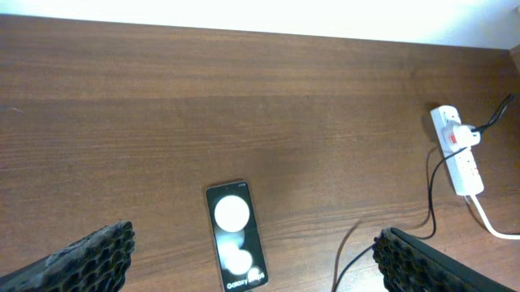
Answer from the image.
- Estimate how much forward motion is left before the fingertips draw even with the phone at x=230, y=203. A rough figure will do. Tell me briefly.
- 272 mm.
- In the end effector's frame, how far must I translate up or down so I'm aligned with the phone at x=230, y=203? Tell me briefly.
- It's 200 mm down in the gripper's frame.
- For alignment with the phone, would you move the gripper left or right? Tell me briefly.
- Pretty sure it's left.
